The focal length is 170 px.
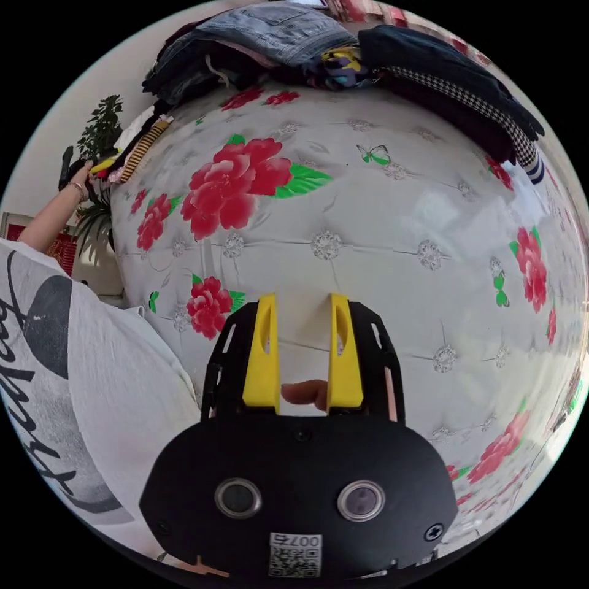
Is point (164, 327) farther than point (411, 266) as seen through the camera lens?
Yes

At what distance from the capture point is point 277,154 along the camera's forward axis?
229 mm

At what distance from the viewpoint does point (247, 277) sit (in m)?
0.224

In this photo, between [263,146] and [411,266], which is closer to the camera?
[411,266]

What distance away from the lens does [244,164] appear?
0.244m

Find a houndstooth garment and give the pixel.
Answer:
(485, 113)

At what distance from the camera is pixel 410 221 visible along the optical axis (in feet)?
0.585

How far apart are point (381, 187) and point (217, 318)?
295 millimetres

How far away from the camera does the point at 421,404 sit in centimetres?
16.4

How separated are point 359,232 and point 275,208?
0.120 meters

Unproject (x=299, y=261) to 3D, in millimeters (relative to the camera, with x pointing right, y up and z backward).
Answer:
(5, 47, -207)

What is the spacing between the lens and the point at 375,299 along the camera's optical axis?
0.185 metres

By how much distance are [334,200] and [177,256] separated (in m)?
0.278

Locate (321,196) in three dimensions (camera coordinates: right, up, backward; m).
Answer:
(0.035, 0.139, -0.206)

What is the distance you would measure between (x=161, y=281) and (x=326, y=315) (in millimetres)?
310

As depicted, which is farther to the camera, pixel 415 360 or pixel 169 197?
pixel 169 197

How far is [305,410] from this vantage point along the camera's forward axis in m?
0.191

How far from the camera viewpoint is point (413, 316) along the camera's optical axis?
0.174 m

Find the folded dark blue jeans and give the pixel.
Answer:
[429,55]
